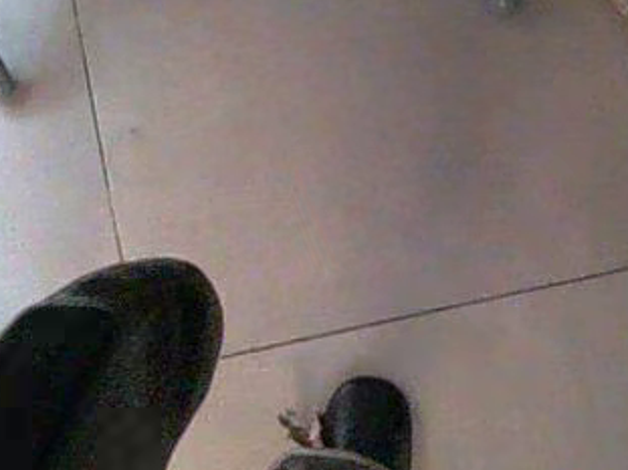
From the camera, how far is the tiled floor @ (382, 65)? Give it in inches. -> 25.4in
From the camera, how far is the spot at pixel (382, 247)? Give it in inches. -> 25.2in
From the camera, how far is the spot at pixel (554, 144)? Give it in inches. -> 25.0in
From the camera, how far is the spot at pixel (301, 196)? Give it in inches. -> 25.4in
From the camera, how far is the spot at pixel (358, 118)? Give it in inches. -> 25.4in
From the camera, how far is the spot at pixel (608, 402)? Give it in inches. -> 24.3in
